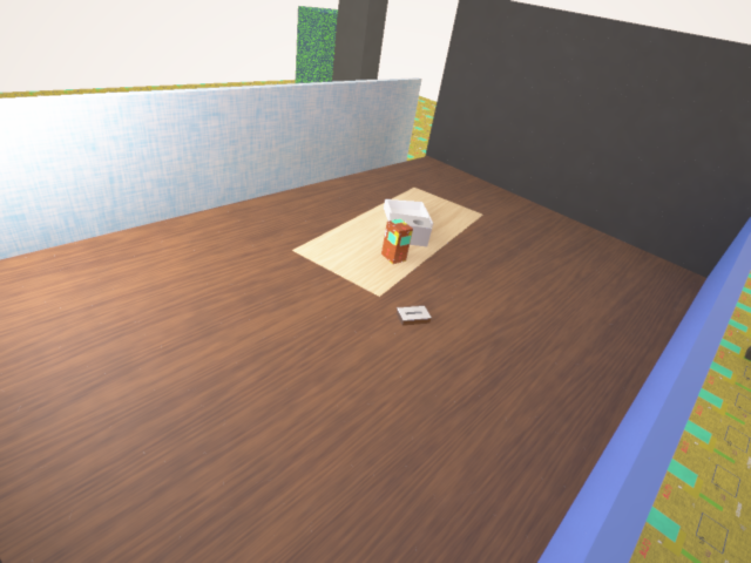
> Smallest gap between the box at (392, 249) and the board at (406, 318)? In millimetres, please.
175 mm
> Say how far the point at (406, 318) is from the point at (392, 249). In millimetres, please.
225 mm
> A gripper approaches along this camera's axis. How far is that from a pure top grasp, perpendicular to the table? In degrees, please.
55 degrees
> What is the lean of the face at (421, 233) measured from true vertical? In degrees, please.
1 degree
